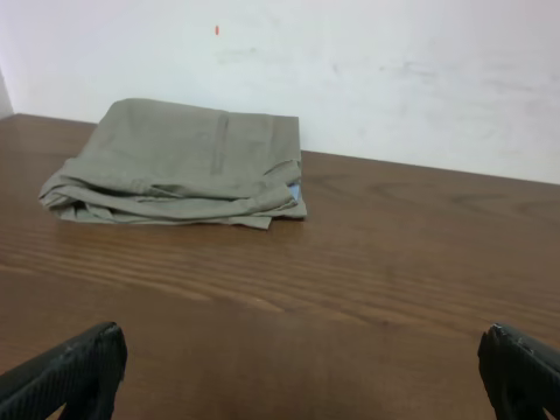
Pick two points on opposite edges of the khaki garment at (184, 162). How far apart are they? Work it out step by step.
Real size ≈ 27.1 cm
Endpoints: (70, 159), (300, 167)
Size in the image = √((300 - 70)² + (167 - 159)²) = 230 px
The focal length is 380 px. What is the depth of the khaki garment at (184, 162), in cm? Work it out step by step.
Distance = focal length × real size / size in the image = 380 × 27.1 / 230 = 44.8 cm
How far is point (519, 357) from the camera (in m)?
0.079
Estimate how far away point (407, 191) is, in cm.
53.4
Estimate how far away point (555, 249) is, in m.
0.446
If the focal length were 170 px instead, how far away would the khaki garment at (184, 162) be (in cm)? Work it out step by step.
Distance = focal length × real size / size in the image = 170 × 27.1 / 230 = 20.0 cm
